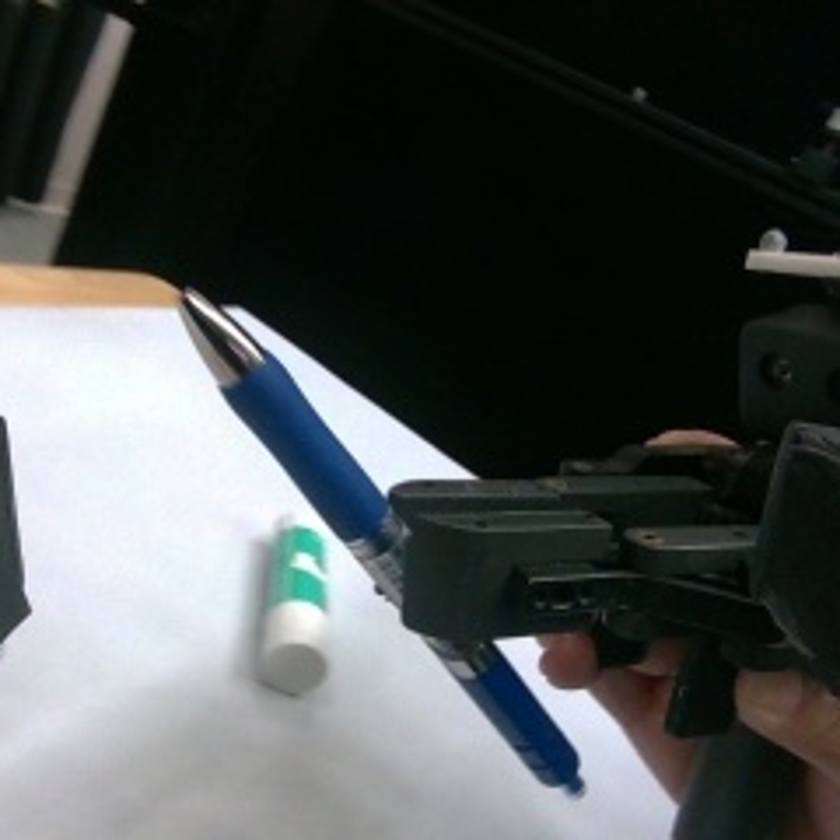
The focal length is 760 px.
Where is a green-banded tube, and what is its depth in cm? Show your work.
Location: (295, 600)
Edge pixels: (260, 607), (327, 607)
Size in pixels = 327 - 260 = 67 px
Physical size ≈ 2.7 cm
Depth = focal length * physical size / size in pixels = 760 * 2.7 / 67 = 30.6 cm
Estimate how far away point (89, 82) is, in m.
2.48
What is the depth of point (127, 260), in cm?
152.9
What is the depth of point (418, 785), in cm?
28.2
